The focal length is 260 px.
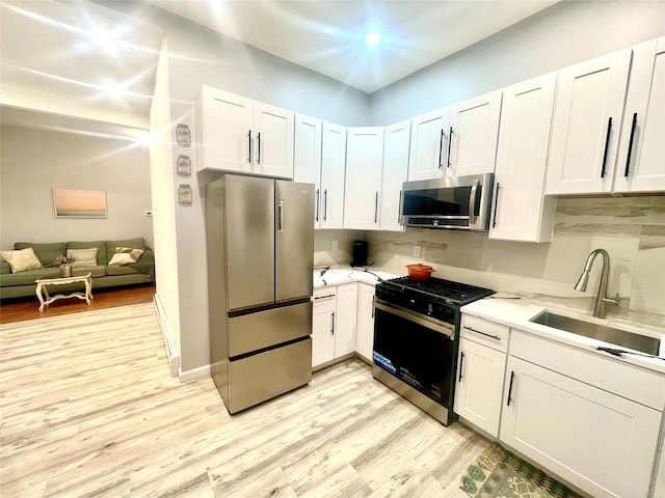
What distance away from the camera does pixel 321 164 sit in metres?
2.70

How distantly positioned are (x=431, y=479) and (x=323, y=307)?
4.66 feet

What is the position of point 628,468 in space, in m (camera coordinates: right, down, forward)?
(1.42, 1.05, 1.27)

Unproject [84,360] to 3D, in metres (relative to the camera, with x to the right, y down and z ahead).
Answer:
(-2.58, 1.16, 2.75)

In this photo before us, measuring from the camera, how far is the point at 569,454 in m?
1.45

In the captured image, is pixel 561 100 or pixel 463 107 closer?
pixel 561 100

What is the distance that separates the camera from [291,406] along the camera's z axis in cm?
217

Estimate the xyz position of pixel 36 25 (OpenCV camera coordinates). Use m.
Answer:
(-2.57, -1.95, 2.29)

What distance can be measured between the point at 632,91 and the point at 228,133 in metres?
2.55

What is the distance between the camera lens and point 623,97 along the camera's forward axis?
1449mm

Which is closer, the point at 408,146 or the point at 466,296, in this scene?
the point at 466,296

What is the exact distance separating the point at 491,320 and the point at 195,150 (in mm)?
2646

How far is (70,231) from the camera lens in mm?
5395

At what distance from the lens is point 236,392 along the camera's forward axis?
2.02 meters

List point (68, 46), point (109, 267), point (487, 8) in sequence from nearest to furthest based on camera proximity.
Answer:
point (487, 8) < point (68, 46) < point (109, 267)

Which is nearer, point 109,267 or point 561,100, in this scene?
point 561,100

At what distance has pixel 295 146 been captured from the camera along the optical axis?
2480 millimetres

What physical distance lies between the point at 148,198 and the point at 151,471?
6133 mm

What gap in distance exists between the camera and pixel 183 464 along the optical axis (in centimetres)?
164

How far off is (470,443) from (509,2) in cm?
317

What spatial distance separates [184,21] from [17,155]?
209 inches

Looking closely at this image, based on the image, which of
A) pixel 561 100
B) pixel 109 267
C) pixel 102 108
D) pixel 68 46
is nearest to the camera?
pixel 561 100

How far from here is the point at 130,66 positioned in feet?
9.28
